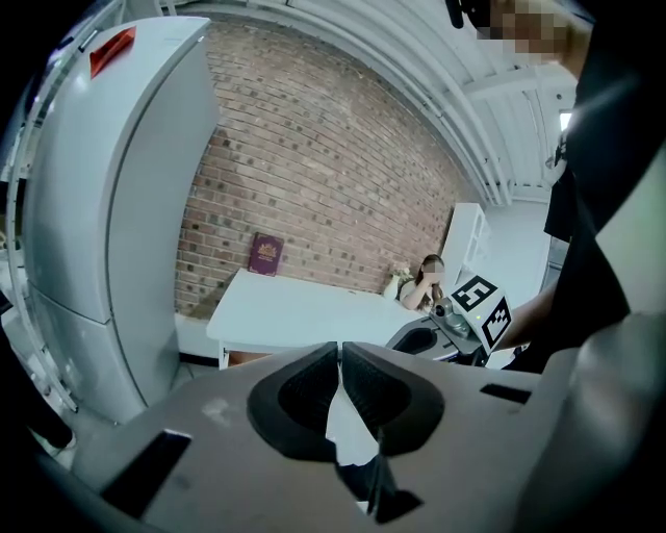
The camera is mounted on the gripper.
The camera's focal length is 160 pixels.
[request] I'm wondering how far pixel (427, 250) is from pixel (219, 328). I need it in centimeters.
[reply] 172 cm
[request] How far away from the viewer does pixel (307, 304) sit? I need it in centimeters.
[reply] 69 cm
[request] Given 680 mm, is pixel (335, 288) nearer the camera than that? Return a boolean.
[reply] false
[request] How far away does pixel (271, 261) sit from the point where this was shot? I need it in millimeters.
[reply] 848 mm
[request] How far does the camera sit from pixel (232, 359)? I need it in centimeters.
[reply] 43 cm
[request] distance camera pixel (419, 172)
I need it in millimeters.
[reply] 1203 mm
